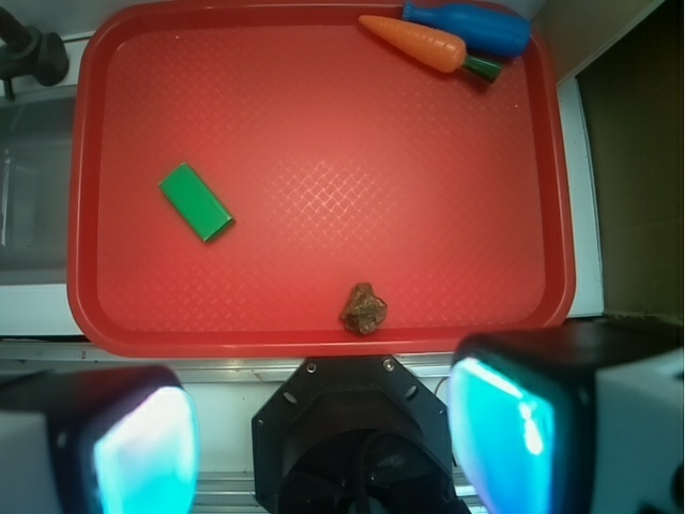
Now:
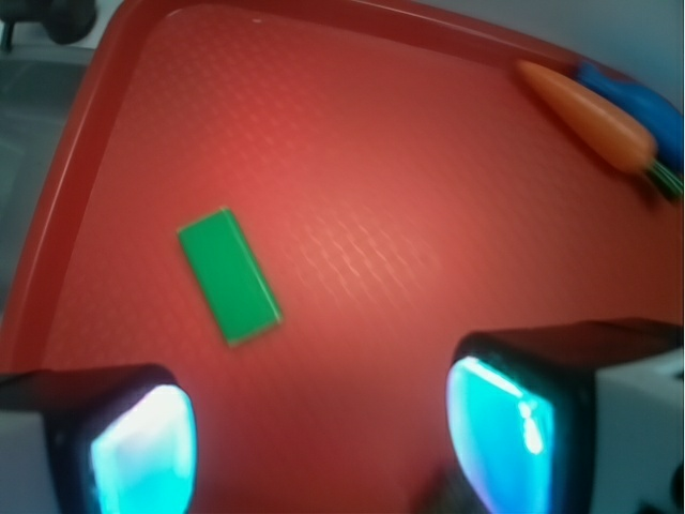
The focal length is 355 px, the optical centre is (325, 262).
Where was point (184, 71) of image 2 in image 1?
[138, 84]
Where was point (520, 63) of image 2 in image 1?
[360, 18]
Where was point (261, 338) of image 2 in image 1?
[227, 238]
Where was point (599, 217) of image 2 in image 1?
[439, 110]
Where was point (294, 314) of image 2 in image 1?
[244, 219]
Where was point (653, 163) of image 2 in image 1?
[468, 59]
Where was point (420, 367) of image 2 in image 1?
[330, 234]
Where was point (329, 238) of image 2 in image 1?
[254, 167]
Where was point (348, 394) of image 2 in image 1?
[288, 260]
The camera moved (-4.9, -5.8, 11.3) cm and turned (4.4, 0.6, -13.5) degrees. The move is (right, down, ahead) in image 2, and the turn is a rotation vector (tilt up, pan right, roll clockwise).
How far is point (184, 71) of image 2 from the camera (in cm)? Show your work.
Same point in image 1: (138, 84)
Lens distortion: too large to triangulate
Depth ≈ 21.0 cm
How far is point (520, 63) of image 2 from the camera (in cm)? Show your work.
Same point in image 1: (360, 18)
Lens distortion: too large to triangulate
Depth ≈ 22.2 cm
